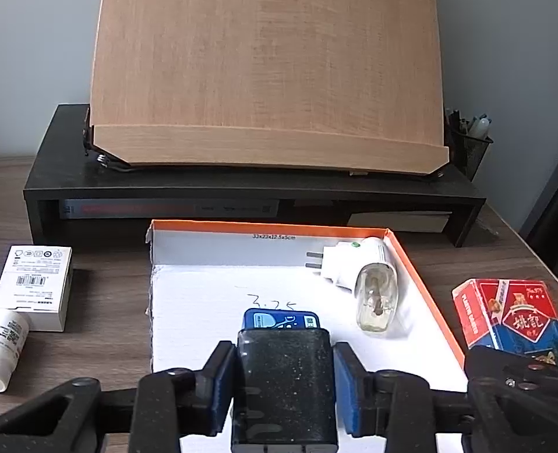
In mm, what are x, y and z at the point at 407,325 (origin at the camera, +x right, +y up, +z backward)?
(114, -87, -369)

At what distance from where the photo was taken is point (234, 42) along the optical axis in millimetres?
396

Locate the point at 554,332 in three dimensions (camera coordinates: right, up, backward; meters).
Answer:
(0.140, -0.052, -0.185)

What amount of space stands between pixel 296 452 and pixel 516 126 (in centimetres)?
78.1

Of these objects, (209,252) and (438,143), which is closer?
(209,252)

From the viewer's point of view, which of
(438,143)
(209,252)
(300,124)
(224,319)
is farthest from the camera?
(438,143)

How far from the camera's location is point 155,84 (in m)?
0.374

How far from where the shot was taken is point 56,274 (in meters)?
0.317

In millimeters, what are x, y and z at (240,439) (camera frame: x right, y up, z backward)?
(-12, -63, -118)

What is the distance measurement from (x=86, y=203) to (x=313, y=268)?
234 millimetres

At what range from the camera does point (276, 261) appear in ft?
1.331

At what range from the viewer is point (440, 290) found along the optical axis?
43.7 centimetres

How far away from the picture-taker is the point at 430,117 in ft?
1.561

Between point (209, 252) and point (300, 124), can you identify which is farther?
point (300, 124)

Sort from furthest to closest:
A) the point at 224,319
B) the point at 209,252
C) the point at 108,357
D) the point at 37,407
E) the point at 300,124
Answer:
the point at 300,124
the point at 209,252
the point at 224,319
the point at 108,357
the point at 37,407

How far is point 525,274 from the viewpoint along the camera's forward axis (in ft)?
1.634

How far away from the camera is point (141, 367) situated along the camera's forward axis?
0.296m

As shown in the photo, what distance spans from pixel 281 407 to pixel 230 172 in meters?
0.291

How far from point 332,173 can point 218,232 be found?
13.2 centimetres

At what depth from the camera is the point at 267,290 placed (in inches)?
15.08

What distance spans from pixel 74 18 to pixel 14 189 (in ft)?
0.692

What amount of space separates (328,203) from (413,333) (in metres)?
0.180
